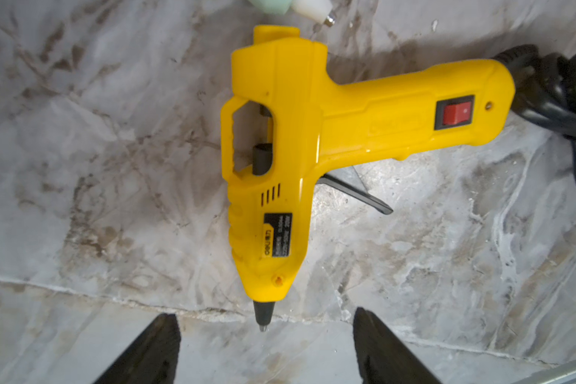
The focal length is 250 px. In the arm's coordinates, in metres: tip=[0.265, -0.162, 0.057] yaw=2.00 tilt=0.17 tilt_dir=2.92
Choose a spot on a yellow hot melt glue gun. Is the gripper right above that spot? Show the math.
Yellow hot melt glue gun: pixel (335, 126)
Where the gripper would land: (262, 285)
Gap right in the image ≈ 0.027 m
Gap up in the image ≈ 0.066 m
Image right, in the arm's axes = (cos(yaw), sin(yaw)) = (cos(2.00), sin(2.00)) = (-0.416, 0.909)
Image up, in the arm's axes = (-sin(yaw), cos(yaw)) = (-0.909, -0.416)
Move = gap right × image right + gap up × image up = 0.027 × (-0.416, 0.909) + 0.066 × (-0.909, -0.416) = (-0.071, -0.003) m
Goal = tip + move = (0.265, -0.162) + (-0.071, -0.003) = (0.194, -0.165) m
Length of the move = √((-0.071)² + (-0.003)²) = 0.071 m
Lined up (within 0.02 m)? 0.071 ≥ 0.02, so no
